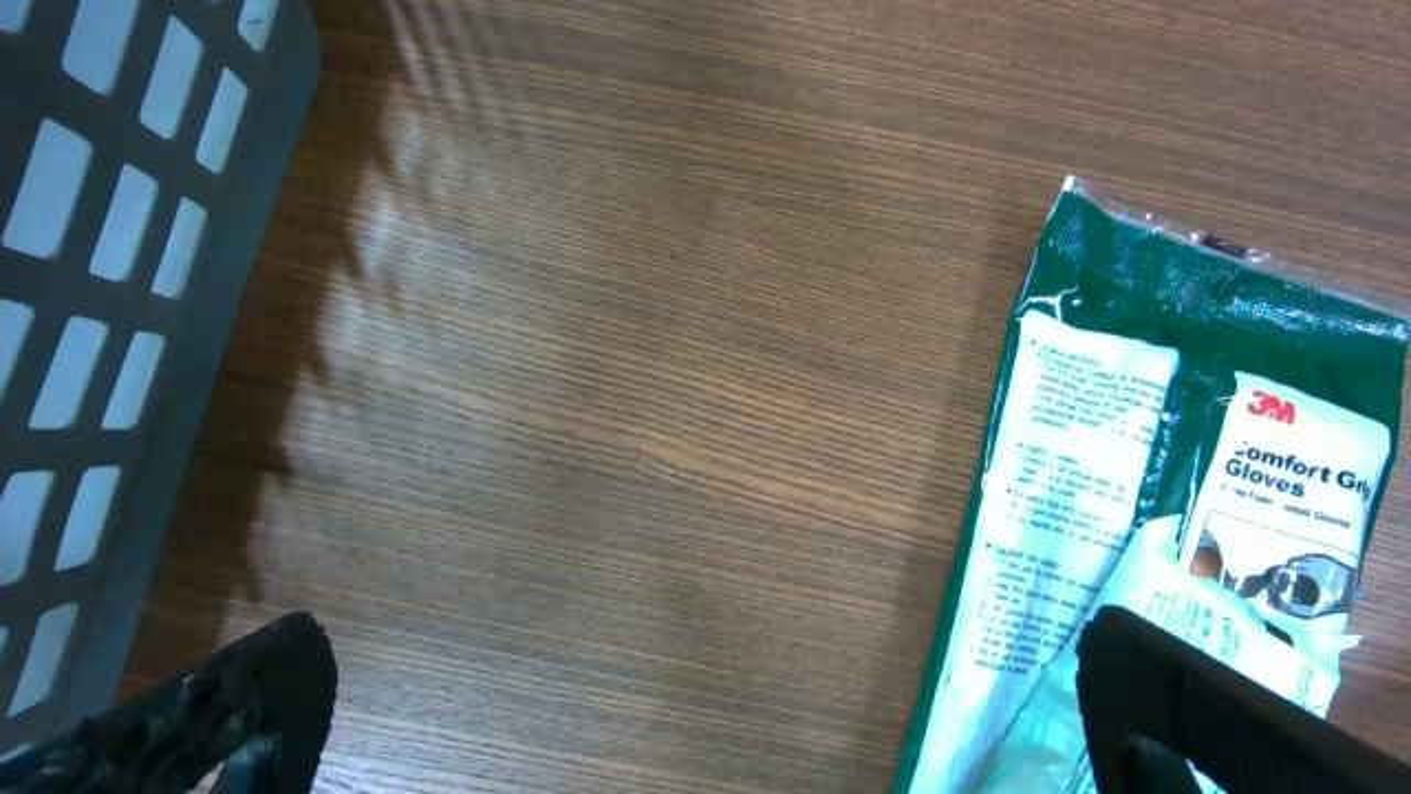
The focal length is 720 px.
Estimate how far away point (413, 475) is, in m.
0.237
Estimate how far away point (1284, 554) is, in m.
0.228
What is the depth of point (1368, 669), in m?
0.240
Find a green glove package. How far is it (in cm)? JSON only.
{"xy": [1198, 409], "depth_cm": 23.1}
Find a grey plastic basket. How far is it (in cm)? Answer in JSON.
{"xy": [155, 87], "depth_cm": 16.5}
